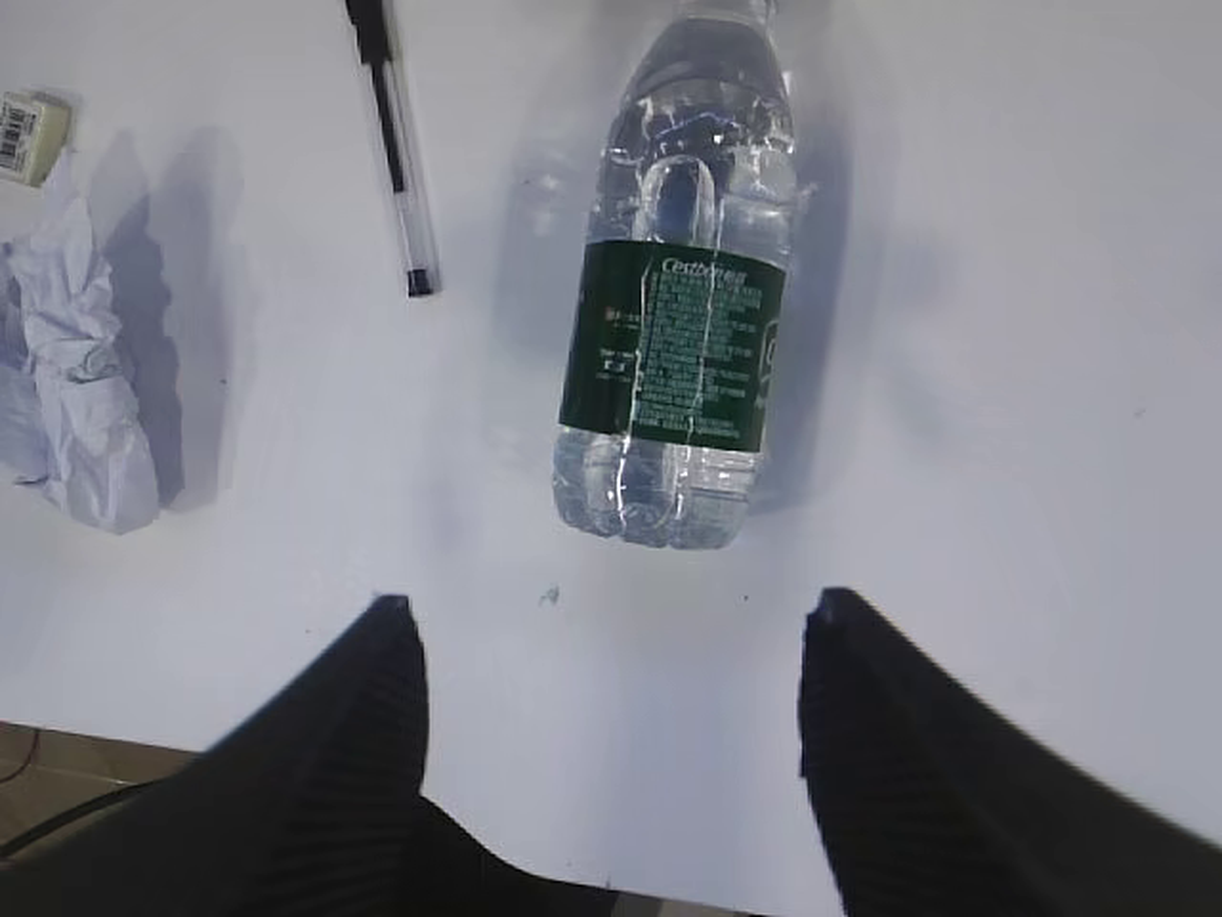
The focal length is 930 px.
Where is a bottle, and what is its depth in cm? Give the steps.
Pixel: (669, 381)
Endpoints: (586, 254), (783, 284)
Span in the image = sqrt((783 - 586)**2 + (284 - 254)**2) = 199 px
True span ~ 5.6 cm
Distance = focal length * true span / span in the image = 930 * 5.6 / 199 = 26.2 cm
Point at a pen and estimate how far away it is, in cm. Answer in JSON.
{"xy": [422, 277], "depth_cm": 32.7}
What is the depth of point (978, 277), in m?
0.290
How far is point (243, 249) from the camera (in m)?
0.345
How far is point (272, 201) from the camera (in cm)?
34.2
